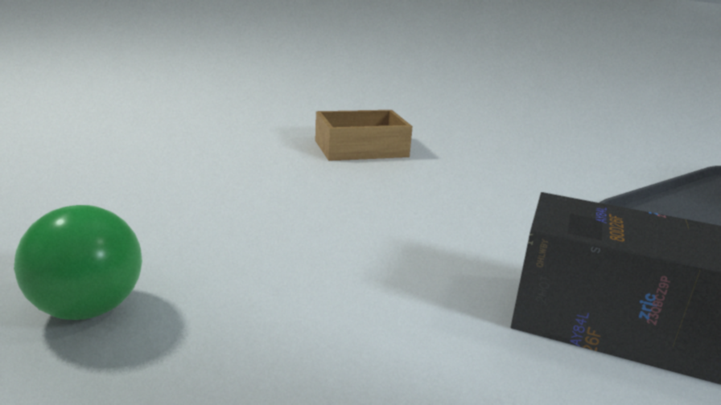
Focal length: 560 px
What's the as-the-crow-flies distance from the tray located at (362, 137) to the ball located at (78, 262)? Answer: 379 millimetres
Need to know the nearer one: the ball located at (78, 262) or the tray located at (362, 137). Answer: the ball
Please tell me the depth of point (80, 236) as seen from the camera. Answer: 321 millimetres
Which has more distance from the camera: point (133, 120) or point (638, 194)? Answer: point (133, 120)
How much distance separates the camera from point (338, 112)? Answer: 695 millimetres
Give me the range from the camera to point (47, 366). Answer: 313 millimetres
